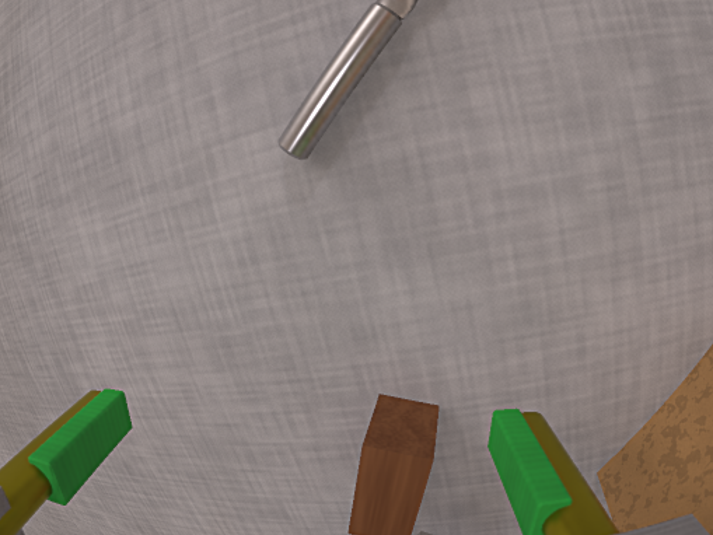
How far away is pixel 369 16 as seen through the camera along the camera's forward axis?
4.10 inches

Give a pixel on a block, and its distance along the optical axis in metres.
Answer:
(394, 469), 0.119 metres

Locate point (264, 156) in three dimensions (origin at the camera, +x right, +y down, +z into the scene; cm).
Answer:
(-2.9, -3.4, 13.2)

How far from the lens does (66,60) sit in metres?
0.139

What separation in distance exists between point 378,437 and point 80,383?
15.6cm

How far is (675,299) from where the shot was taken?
114 mm

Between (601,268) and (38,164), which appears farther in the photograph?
(38,164)

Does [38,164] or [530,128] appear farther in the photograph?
[38,164]

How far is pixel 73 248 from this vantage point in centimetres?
16.1

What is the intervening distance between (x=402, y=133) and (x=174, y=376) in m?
0.128

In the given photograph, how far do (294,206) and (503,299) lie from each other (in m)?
0.070

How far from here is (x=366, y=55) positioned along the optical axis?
108 millimetres

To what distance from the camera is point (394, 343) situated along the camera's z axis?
13.9 centimetres

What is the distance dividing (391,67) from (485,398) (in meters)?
0.108

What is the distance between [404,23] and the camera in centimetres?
11.1

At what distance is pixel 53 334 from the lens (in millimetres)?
180

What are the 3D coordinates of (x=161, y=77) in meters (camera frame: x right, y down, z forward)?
(-0.068, -0.064, 0.132)
